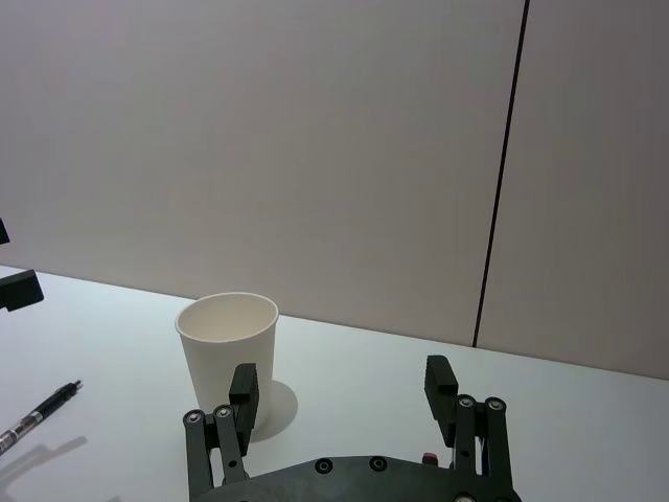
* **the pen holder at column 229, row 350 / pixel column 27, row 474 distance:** 0.203 m
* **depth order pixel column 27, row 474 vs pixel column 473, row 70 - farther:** pixel column 473, row 70
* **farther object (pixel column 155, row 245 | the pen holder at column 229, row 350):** pixel column 155, row 245
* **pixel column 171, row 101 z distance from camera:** 0.529 m
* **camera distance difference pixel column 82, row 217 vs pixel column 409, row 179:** 0.154 m
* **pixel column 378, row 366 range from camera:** 0.490 m
